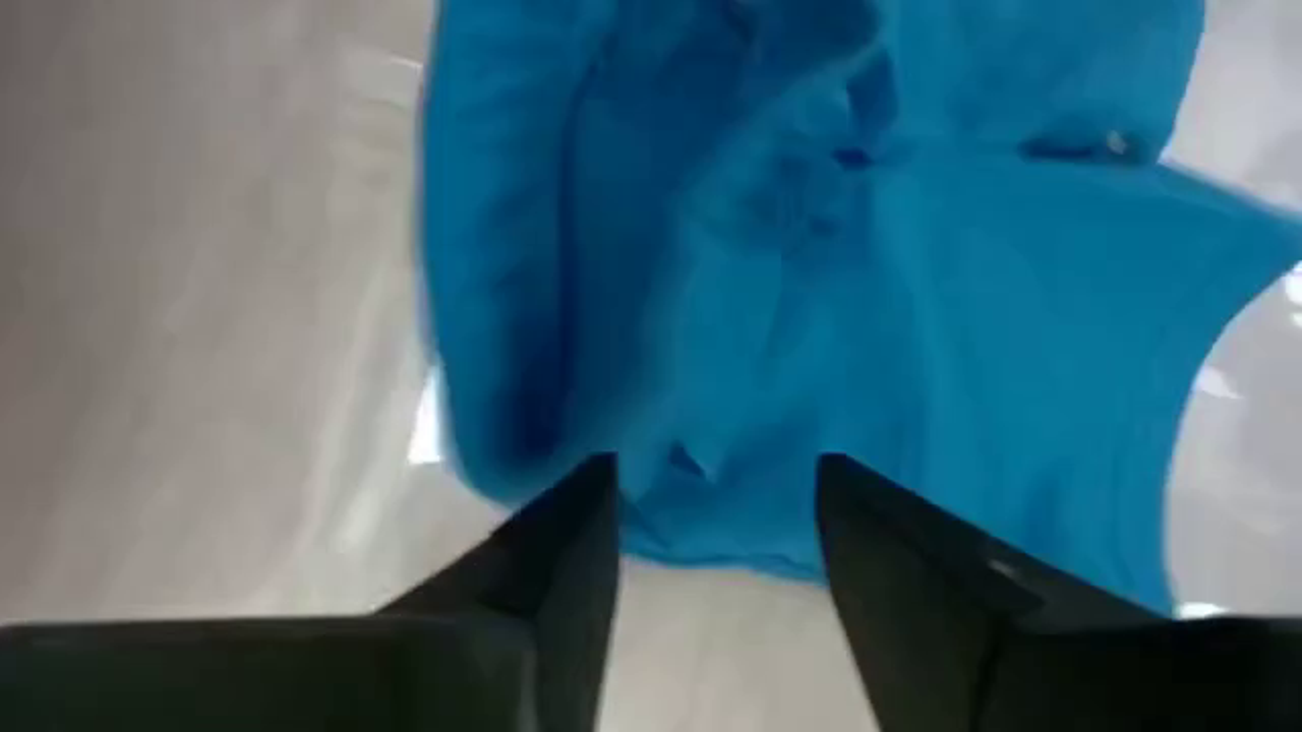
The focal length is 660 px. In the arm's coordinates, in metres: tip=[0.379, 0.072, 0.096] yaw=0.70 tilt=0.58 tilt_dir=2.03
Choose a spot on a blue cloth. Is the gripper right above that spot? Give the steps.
Blue cloth: at (816, 232)
Spot straight below the gripper: (644, 499)
Error right in the image ≈ 0.058 m
Error up in the image ≈ 0.089 m
Image right, in the arm's axes = (cos(yaw), sin(yaw)) = (cos(0.70), sin(0.70)) = (0.765, 0.644)
Image up, in the arm's axes = (-sin(yaw), cos(yaw)) = (-0.644, 0.765)
Move = error right × image right + error up × image up = 0.058 × (0.765, 0.644) + 0.089 × (-0.644, 0.765) = (-0.013, 0.105) m
New position = tip + move = (0.379, 0.072) + (-0.013, 0.105) = (0.366, 0.177) m
Distance to move = √((-0.013)² + 0.105²) = 0.106 m
Lined up (within 0.02 m)? 0.106 ≥ 0.02, so no
